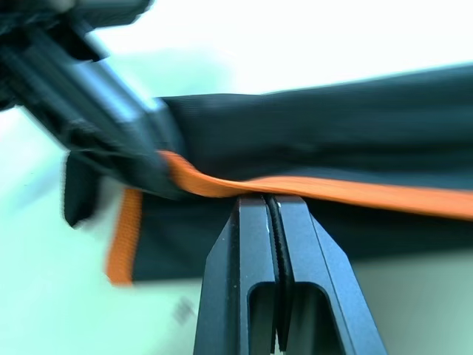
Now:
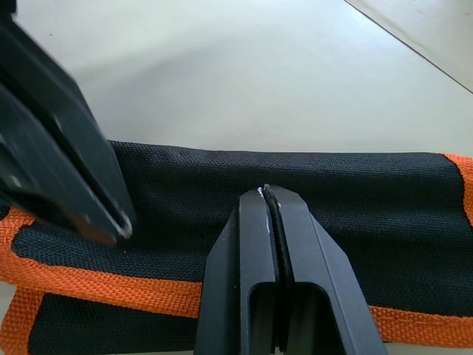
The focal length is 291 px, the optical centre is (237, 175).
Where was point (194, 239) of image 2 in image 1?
[243, 170]
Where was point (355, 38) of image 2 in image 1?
out of view
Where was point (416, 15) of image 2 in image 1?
out of view
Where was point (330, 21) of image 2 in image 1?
out of view
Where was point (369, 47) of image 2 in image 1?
out of view
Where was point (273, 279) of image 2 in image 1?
on the gripper
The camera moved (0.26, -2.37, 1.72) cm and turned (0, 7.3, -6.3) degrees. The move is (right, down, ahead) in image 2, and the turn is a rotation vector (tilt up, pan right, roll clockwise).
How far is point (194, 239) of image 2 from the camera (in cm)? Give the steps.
Match in image 1: (243, 170)
Lens distortion: small
Without the rotation = (243, 170) rotated by (0, -7.3, 6.3) degrees = (206, 169)
Disparity in y = 169 - 239 = -70 px
Pixels from centre = 169 - 175 = -6 px
Depth = (focal length · move down - pixels from centre · move ahead) / disparity = (291 · (-2.37) - (-6) · 1.72) / (-70) = (-689.67 - (-10.32)) / (-70) = -679.35 / (-70) = 9.7 cm
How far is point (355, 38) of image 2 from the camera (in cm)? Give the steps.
Match in image 1: out of view, so can't triangulate
Estimated depth ≈ 18.5 cm
